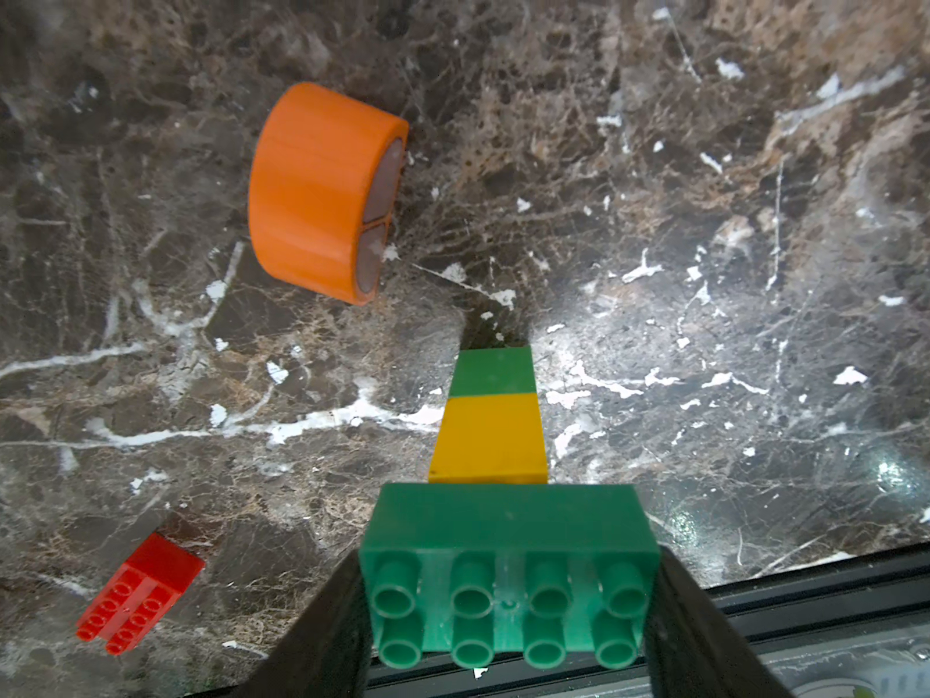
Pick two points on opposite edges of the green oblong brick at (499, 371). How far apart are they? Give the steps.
Real size ≈ 3.0 cm
Edge pixels: (453, 374), (533, 369)
Size in the image = √((533 − 453)² + (374 − 369)²) = 80 px
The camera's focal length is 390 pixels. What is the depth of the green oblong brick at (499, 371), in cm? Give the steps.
Distance from the camera = focal length × real size / size in the image = 390 × 3.0 / 80 = 14.6 cm
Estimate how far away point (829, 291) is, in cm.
16.1
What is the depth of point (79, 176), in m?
0.145
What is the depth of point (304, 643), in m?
0.065
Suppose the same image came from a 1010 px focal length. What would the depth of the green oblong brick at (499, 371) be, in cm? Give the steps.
Distance from the camera = focal length × real size / size in the image = 1010 × 3.0 / 80 = 37.9 cm
